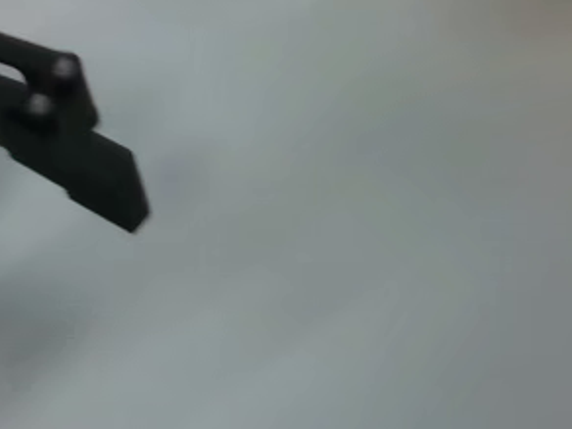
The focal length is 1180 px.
Input: hey which is further back, pixel (488,53) or pixel (12,0)
Output: pixel (12,0)
Input: Is pixel (228,337) in front of pixel (163,95), as seen from the camera? (yes/no)
Output: yes
Input: How far away from the viewer does pixel (377,116) sit?
Output: 13.1 in
Input: How much distance separates the camera from pixel (210,226)?
Output: 13.0 in
Input: Pixel (488,53) and pixel (12,0): distance?
Output: 6.6 in
